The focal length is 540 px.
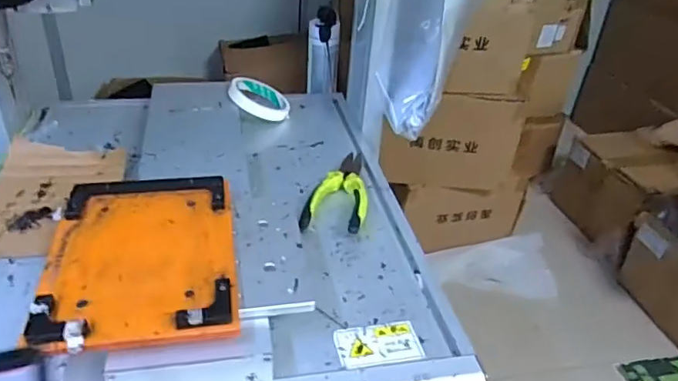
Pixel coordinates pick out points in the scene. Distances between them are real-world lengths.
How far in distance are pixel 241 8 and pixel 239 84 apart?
59.96 inches

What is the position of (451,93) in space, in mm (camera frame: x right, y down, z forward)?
(325, -280, 1567)

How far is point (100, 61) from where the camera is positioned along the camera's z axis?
2153 mm

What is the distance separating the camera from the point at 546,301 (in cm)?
176.5

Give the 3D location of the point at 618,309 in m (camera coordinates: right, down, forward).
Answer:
(0.870, 0.370, 1.745)

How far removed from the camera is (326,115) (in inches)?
31.31

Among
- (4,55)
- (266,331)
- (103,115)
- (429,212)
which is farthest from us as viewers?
(429,212)

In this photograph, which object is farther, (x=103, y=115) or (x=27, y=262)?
(x=103, y=115)

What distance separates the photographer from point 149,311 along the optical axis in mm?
403

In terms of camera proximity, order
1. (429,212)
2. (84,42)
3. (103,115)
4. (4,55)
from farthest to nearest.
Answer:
(84,42)
(429,212)
(103,115)
(4,55)

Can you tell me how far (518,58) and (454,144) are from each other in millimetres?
301

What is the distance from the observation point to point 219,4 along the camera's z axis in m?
2.135

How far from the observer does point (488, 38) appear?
4.837 ft

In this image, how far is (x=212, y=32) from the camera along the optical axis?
86.71 inches

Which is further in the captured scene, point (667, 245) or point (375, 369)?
point (667, 245)

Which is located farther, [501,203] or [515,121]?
[501,203]

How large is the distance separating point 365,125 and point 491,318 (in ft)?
4.175

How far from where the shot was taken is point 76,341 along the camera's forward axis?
37.2cm

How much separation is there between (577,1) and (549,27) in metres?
0.115

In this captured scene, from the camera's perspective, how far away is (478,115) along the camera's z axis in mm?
1588

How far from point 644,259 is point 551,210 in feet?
1.310

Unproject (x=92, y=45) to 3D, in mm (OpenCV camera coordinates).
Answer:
(-989, -582, 2104)

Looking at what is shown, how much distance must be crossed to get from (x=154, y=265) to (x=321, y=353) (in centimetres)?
15.6
